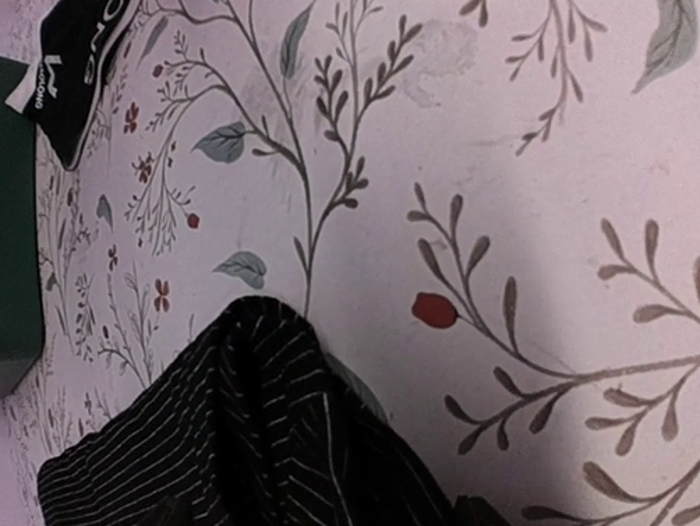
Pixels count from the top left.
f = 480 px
Estimate the camera's range to the spot at column 161, row 389. -> 6.0 inches
Calculate the distance from the spot at column 161, row 389 to the spot at column 343, row 71. -> 4.7 inches
Say whether the spot at column 444, row 233 sits closer to the lens than the spot at column 204, row 203 does. Reply YES or NO. -> YES
I want to know how far the spot at column 226, row 55 is from the camera. -> 6.2 inches
How do the spot at column 398, row 328 and the spot at column 140, row 463 compare, which is closer to the camera? -> The spot at column 398, row 328
